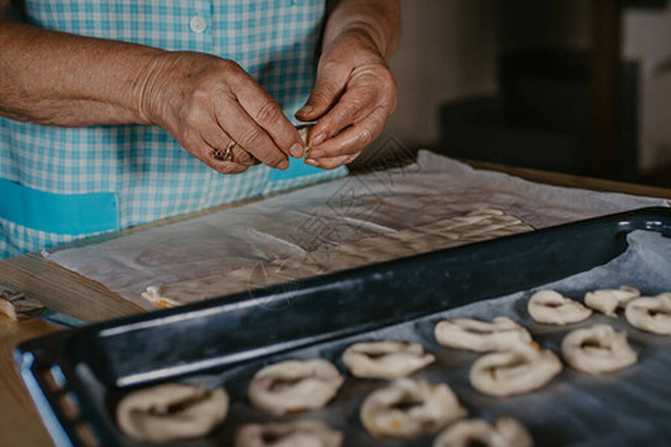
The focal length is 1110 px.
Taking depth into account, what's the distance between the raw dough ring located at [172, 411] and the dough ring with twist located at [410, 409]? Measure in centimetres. 15.7 centimetres.
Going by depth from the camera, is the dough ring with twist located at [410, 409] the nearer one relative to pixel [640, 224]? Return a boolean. True
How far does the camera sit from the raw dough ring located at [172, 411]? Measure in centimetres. 73.1 centimetres.
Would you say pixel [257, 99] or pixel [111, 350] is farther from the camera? Pixel [257, 99].
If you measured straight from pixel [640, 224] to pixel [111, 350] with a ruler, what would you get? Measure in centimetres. 42.8 centimetres.
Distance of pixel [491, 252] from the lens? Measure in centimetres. 82.3 centimetres.
